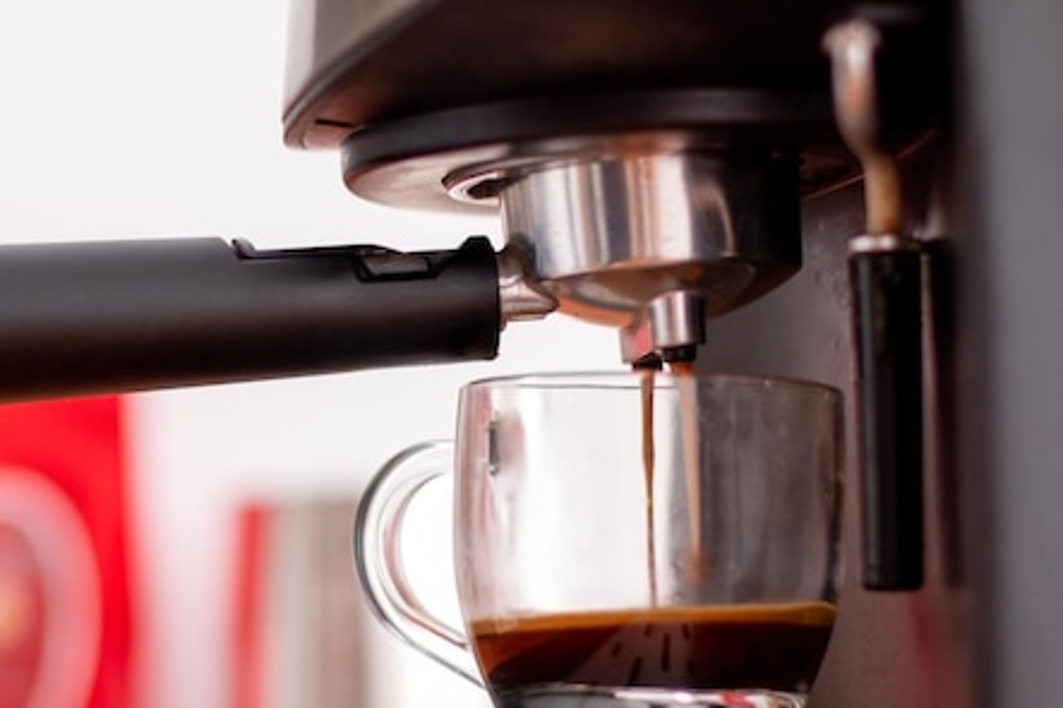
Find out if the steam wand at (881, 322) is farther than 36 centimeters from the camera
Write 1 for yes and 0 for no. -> 1
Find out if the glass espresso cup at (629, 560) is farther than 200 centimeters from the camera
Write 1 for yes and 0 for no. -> 0
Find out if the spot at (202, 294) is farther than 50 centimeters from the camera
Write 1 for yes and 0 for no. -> 1
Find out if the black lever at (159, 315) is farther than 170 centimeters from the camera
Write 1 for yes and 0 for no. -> 0
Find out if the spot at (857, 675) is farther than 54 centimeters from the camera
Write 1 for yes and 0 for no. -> 1
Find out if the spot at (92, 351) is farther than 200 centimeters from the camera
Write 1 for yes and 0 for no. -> 0
